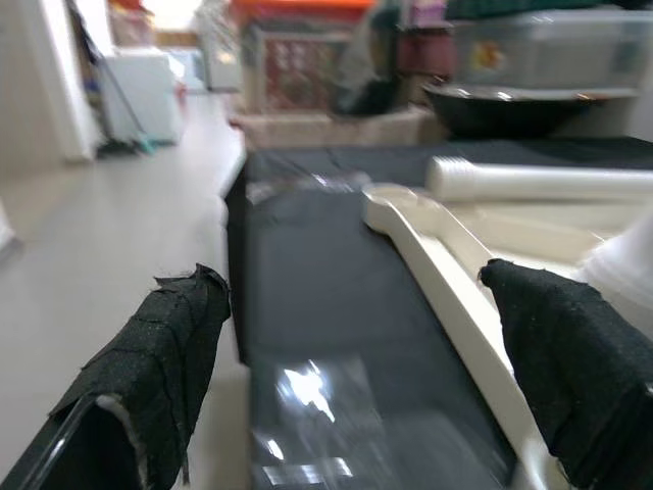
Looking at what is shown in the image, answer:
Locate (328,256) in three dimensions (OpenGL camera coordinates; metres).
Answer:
(-0.002, -0.012, -0.409)

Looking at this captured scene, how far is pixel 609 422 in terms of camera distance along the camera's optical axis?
64 mm

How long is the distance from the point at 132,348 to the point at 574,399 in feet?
0.249

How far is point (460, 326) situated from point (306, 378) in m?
0.110

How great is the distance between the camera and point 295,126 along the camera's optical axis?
3.588ft

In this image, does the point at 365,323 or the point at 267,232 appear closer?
the point at 365,323

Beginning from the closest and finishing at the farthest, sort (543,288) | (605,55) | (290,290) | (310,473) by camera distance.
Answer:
(543,288) < (310,473) < (290,290) < (605,55)

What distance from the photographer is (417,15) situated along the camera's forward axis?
114.0 cm

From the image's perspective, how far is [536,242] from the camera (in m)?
0.397

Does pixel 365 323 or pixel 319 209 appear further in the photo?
pixel 319 209

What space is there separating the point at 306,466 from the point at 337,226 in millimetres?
289

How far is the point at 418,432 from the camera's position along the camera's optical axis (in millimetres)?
230

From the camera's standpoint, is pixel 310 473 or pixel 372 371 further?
pixel 372 371

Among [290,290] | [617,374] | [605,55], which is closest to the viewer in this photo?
[617,374]

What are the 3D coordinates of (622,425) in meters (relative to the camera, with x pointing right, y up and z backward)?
(0.044, -0.027, -0.062)

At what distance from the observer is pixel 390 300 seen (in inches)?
13.41

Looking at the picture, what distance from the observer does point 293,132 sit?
1.098 metres

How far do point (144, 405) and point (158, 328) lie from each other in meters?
0.014

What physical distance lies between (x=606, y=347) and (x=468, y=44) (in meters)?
1.032

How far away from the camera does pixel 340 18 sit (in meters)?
1.033

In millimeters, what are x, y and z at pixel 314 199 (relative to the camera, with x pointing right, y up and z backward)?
(-20, 59, -542)

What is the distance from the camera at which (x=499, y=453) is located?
218mm
